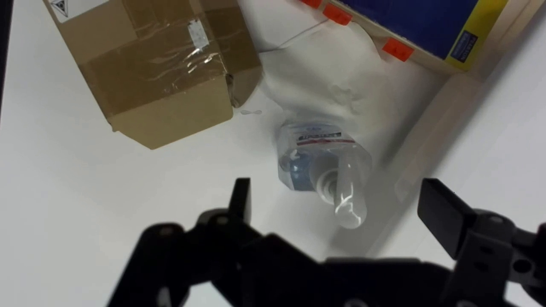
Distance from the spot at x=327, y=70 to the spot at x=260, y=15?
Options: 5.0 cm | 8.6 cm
8.6 cm
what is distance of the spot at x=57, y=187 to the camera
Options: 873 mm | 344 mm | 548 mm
344 mm
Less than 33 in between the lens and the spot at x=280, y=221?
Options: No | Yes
Yes
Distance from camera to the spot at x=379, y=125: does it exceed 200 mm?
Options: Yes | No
Yes
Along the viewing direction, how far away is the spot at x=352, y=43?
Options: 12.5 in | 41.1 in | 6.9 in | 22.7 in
12.5 in
